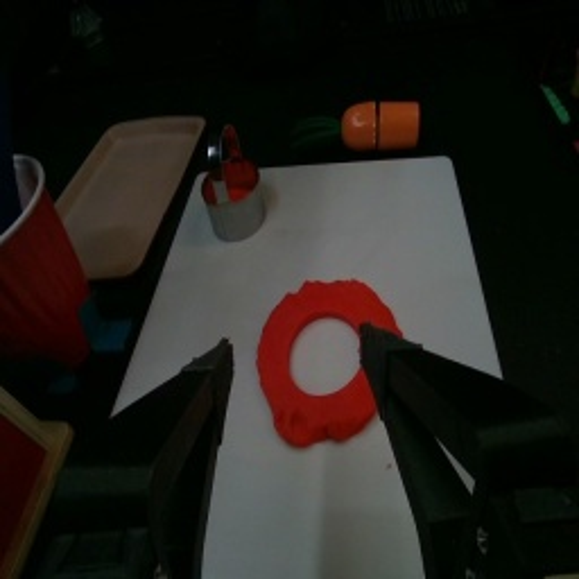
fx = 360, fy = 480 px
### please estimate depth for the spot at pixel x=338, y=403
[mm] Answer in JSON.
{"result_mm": 232}

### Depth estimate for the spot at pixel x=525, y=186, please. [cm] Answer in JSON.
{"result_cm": 31.6}

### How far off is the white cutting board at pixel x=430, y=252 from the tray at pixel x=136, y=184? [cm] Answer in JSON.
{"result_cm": 32.8}

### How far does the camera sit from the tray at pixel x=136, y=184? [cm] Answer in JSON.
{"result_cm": 41.5}

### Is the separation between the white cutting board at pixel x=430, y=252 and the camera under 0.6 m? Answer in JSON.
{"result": true}

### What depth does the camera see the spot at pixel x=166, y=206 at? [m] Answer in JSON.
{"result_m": 0.368}

